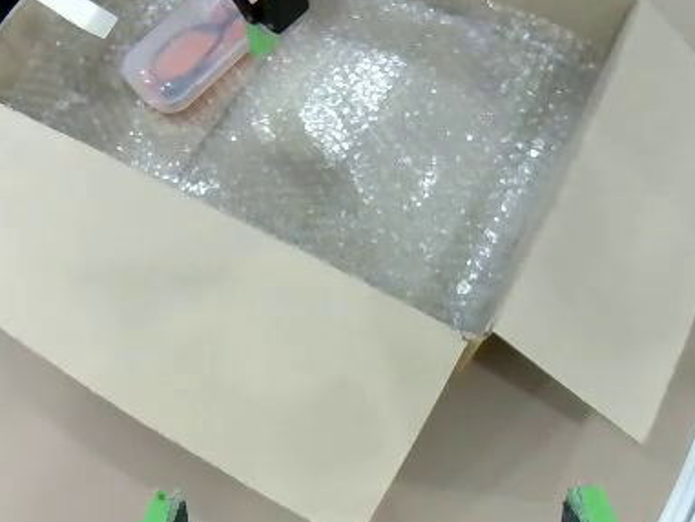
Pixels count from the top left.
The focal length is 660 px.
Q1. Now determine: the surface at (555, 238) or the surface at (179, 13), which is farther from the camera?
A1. The surface at (179, 13)

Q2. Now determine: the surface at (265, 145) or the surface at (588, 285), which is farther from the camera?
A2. The surface at (265, 145)

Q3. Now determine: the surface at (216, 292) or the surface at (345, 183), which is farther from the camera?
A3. The surface at (345, 183)

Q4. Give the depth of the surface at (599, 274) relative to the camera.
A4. 0.323 metres

